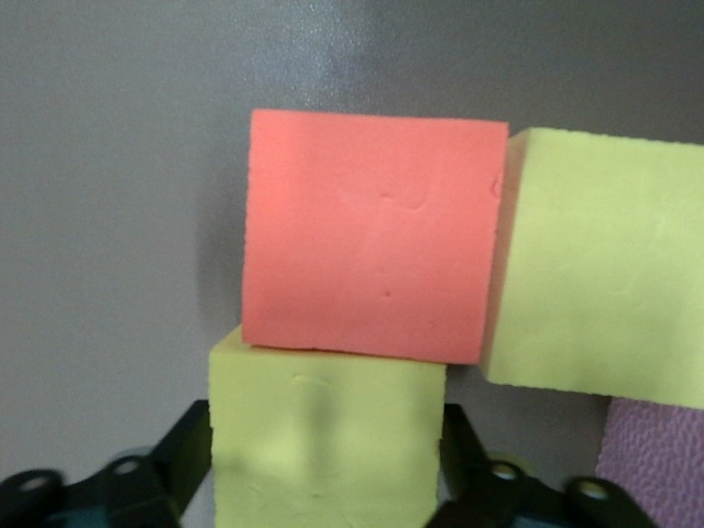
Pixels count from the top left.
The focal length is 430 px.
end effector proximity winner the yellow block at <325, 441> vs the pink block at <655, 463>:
the yellow block
